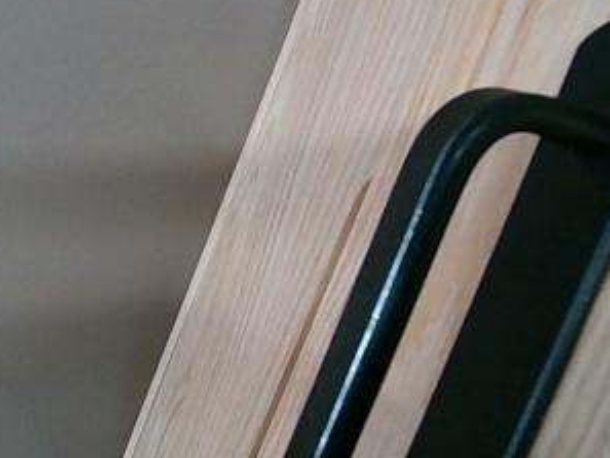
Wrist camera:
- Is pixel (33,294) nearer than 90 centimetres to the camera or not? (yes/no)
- Yes
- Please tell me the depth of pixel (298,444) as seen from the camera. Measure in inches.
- 6.0 inches
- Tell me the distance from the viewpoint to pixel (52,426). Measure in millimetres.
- 409 millimetres
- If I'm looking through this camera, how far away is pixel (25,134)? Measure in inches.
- 14.1 inches
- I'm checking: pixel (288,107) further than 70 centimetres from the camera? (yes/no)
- No
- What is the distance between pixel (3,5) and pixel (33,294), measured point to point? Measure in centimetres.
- 14.1 centimetres
